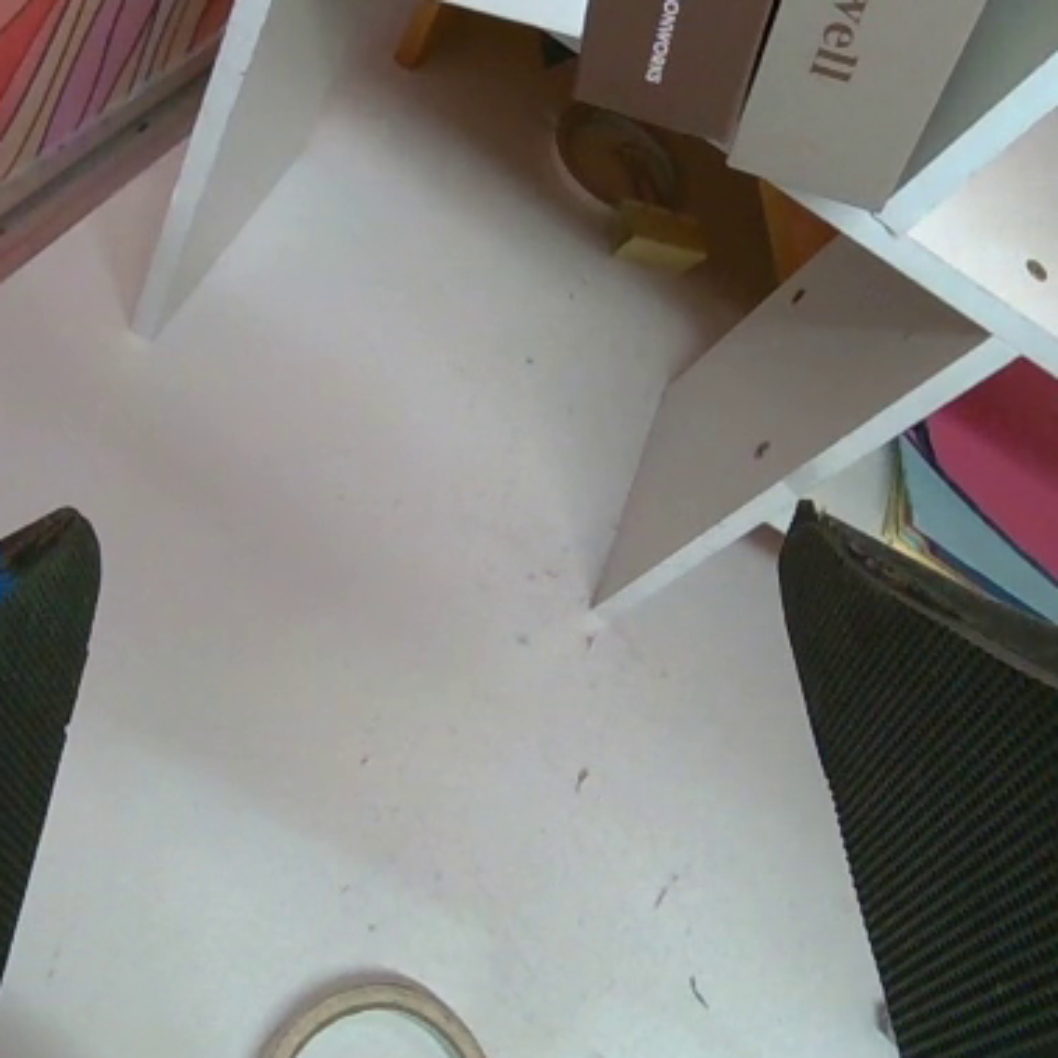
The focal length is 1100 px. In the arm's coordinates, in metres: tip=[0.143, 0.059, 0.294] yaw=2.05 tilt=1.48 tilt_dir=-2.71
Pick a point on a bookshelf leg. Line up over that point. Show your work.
Bookshelf leg: pixel (850, 358)
Spot straight below the gripper: (96, 889)
Offset right in the picture: about 0.217 m
Offset up in the picture: about 0.171 m
Picture right, in the arm's axes = (cos(yaw), sin(yaw)) = (cos(2.05), sin(2.05)) = (-0.461, 0.887)
Picture up, in the arm's axes = (-sin(yaw), cos(yaw)) = (-0.887, -0.461)
Move = offset right * picture right + offset up * picture up = 0.217 * (-0.461, 0.887) + 0.171 * (-0.887, -0.461) = (-0.252, 0.114) m
New position = tip + move = (0.143, 0.059) + (-0.252, 0.114) = (-0.109, 0.173) m
Length of the move = sqrt((-0.252)^2 + 0.114^2) = 0.277 m
Lined up already (within 0.02 m)? 0.277 >= 0.02, so no
